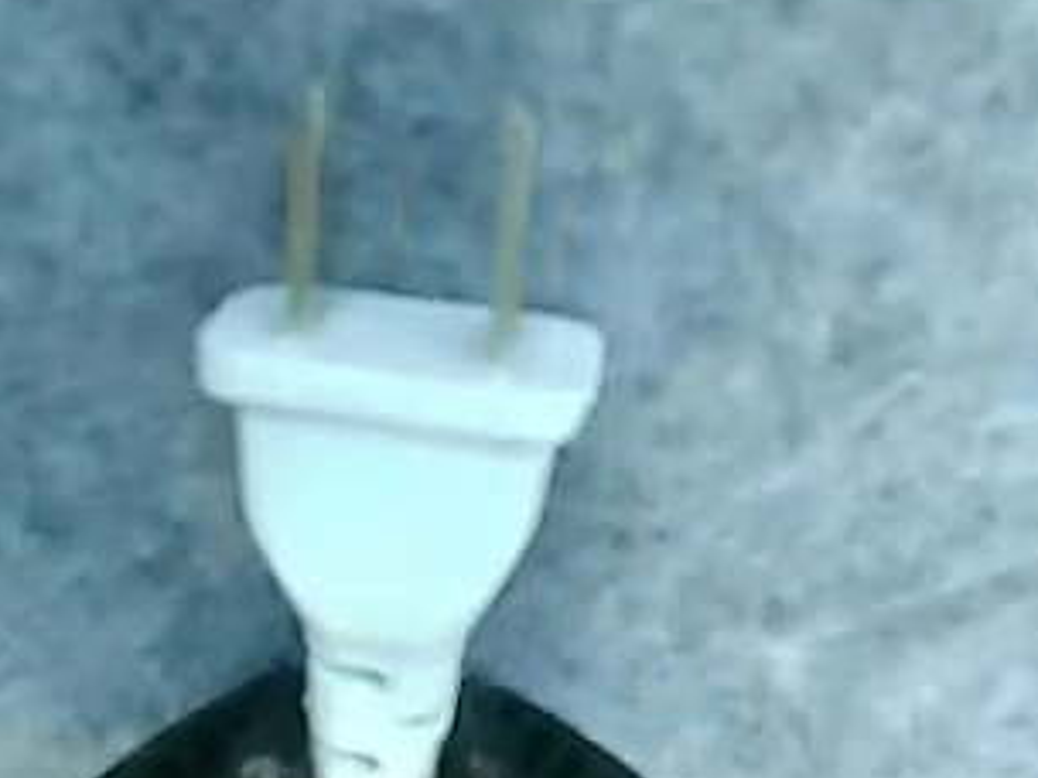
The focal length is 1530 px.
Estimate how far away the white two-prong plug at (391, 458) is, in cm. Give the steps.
Actual span ≈ 2.2 cm
Endpoints: (201, 383), (541, 518)
Apparent span = √((541 - 201)² + (518 - 383)²) = 366 px
Distance = focal length × actual span / apparent span = 1530 × 2.2 / 366 = 9.2 cm
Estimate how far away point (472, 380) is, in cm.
9.0
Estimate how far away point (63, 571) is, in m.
0.111
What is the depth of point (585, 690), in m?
0.114
